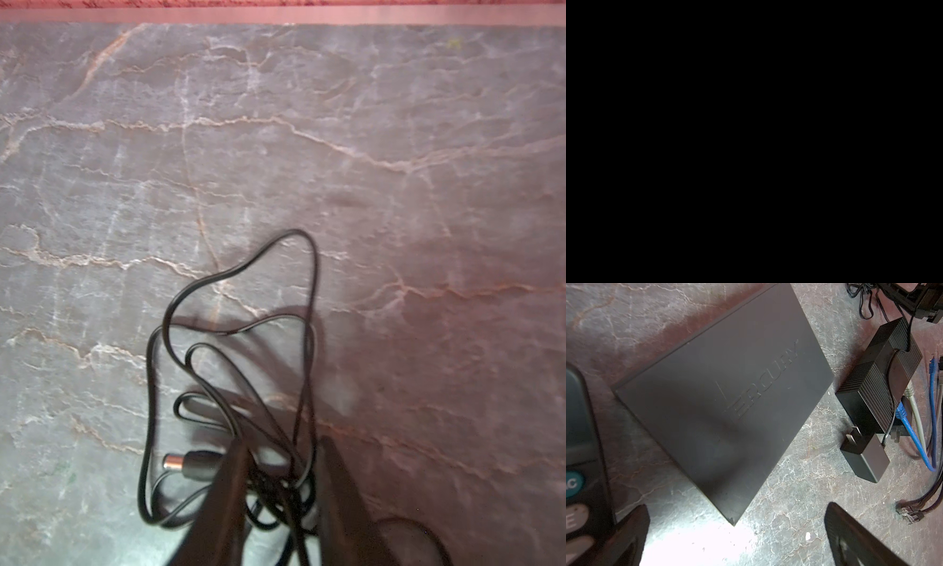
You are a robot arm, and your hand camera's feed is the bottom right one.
How much is the distance from the ribbed box at <876, 382> to the flat black box at <725, 407>? Answer: 0.206 m
ok so the ribbed box at <876, 382> and the flat black box at <725, 407>, which one is further away from the camera in this shot Answer: The ribbed box
Check whether the width of the flat black box at <725, 407> is under 0.04 m. Answer: No
